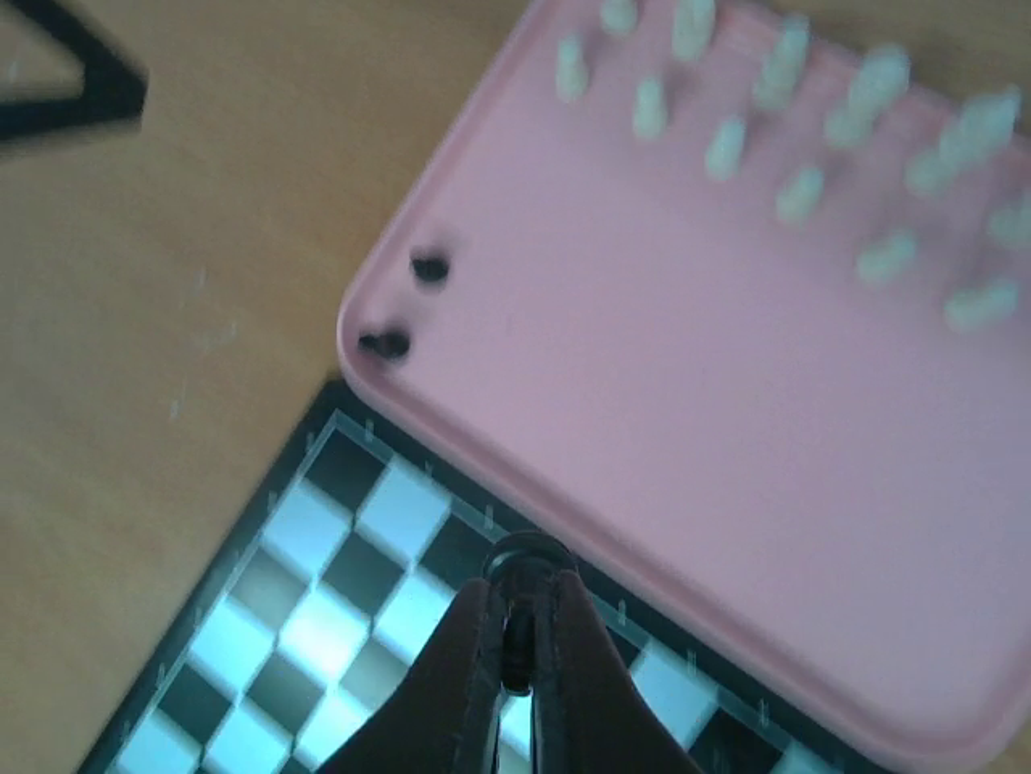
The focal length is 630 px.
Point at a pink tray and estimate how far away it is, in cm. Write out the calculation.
Pixel: (761, 434)
Endpoints: (628, 583), (948, 112)
Size in pixels = √((948 − 628)² + (583 − 112)²) = 569 px
Real size ≈ 22.5 cm
Depth = focal length × real size / size in pixels = 630 × 22.5 / 569 = 24.9 cm
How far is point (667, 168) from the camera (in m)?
0.268
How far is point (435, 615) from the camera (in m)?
0.261
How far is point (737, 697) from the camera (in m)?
0.240
